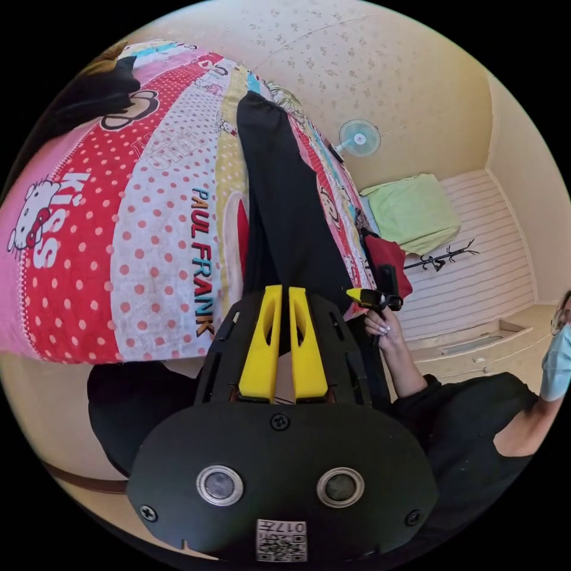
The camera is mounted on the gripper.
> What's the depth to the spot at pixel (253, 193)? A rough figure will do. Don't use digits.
eleven inches
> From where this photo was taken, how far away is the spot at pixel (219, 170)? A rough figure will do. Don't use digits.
nine inches
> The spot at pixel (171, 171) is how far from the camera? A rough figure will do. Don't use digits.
seven inches
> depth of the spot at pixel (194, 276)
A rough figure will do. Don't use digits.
seven inches
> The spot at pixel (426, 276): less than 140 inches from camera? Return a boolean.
true
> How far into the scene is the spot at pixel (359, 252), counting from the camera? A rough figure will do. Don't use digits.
thirty-two inches
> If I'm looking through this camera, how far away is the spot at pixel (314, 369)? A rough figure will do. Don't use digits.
three inches
